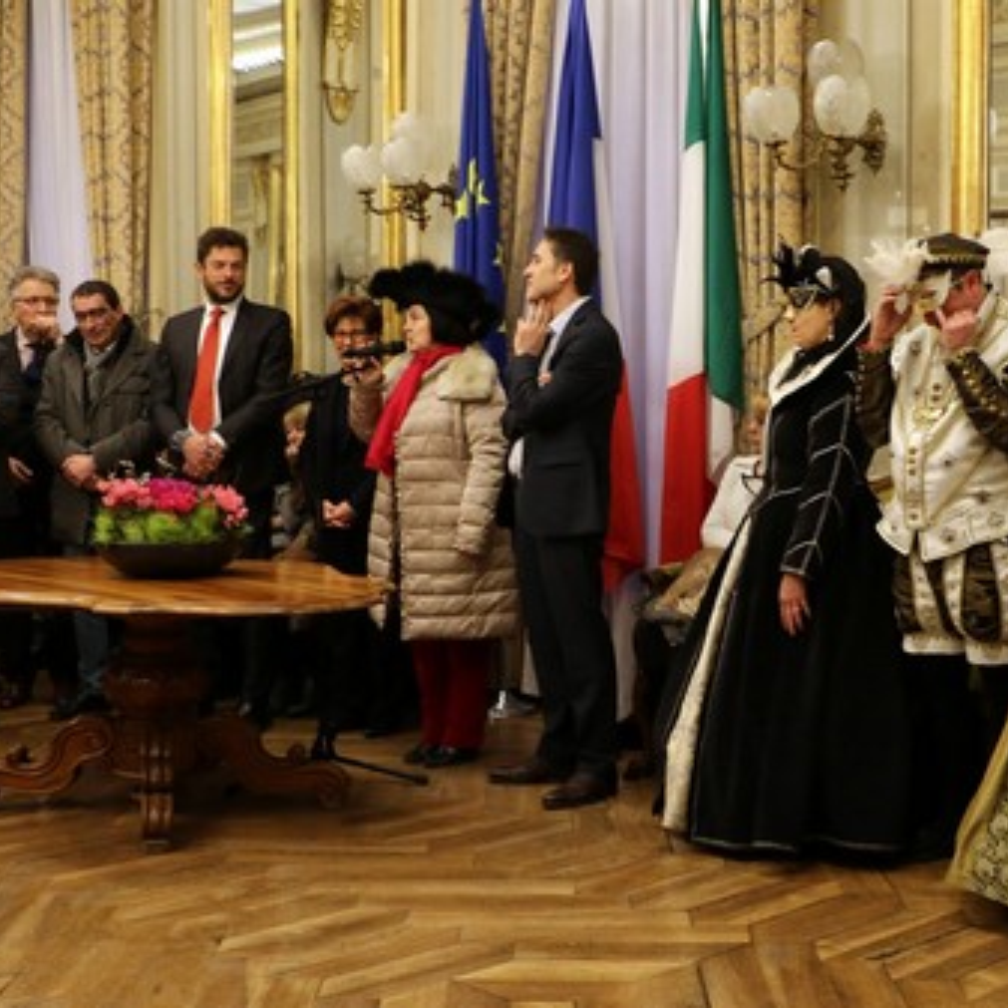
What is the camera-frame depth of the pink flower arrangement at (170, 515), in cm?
440.2
